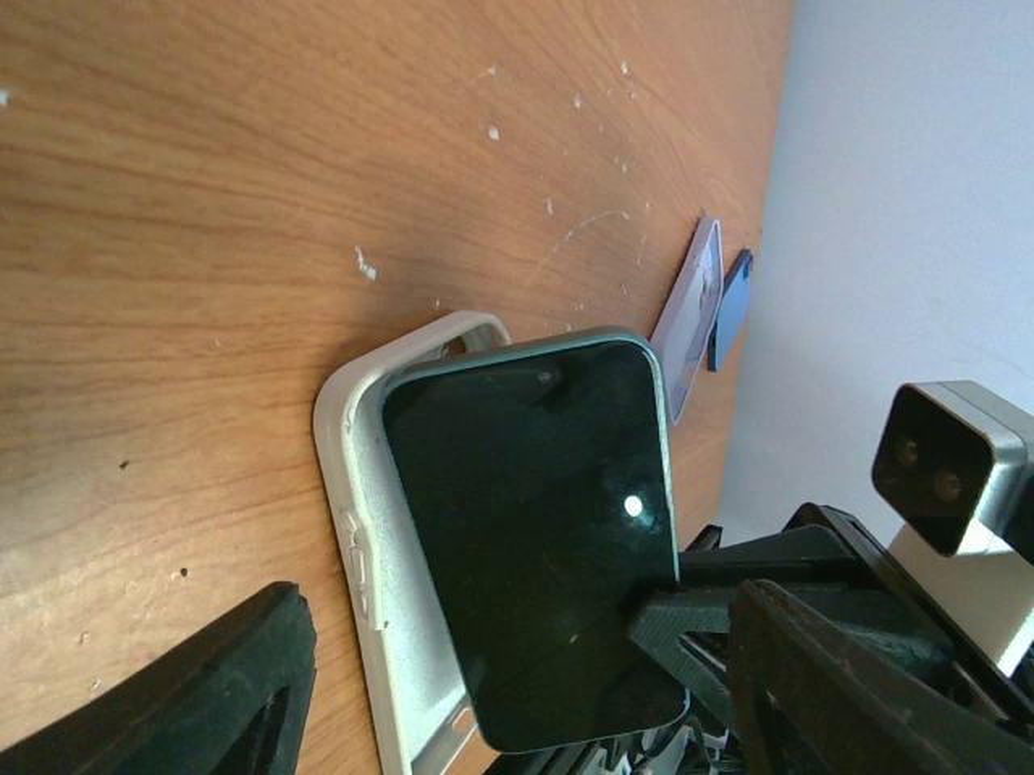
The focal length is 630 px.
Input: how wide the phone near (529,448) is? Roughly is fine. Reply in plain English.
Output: My estimate is 7 centimetres.
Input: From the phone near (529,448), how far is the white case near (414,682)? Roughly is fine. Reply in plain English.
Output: 10 centimetres
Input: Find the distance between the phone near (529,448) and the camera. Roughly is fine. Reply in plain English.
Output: 16 centimetres.
